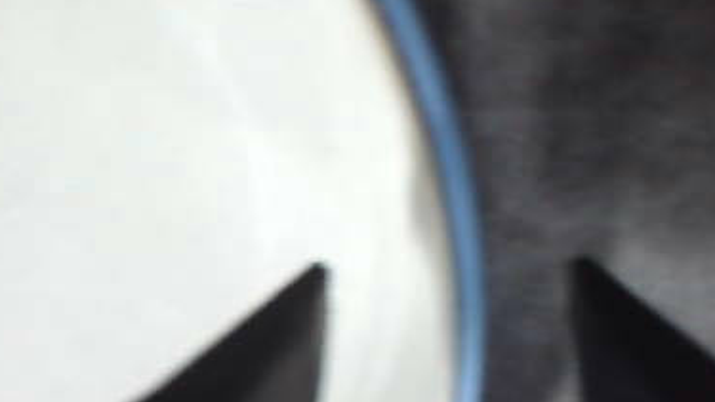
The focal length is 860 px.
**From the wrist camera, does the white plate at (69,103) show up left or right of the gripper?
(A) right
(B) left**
B

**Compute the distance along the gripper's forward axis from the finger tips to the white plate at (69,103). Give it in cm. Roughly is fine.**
4 cm

